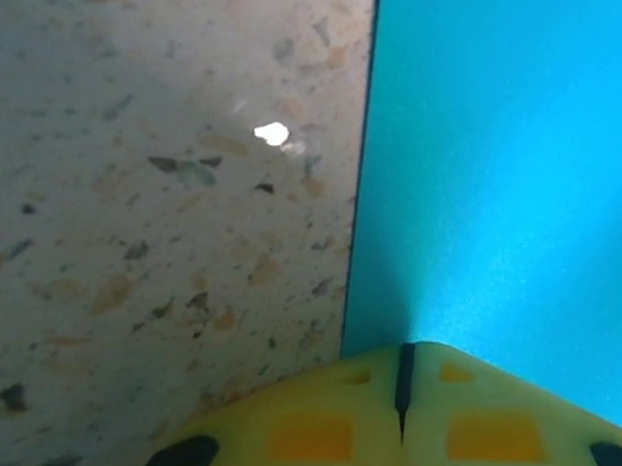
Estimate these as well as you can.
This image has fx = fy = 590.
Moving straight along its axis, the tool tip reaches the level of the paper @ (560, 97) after 15 mm.
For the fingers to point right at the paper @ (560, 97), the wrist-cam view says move up.
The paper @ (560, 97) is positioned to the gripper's right.
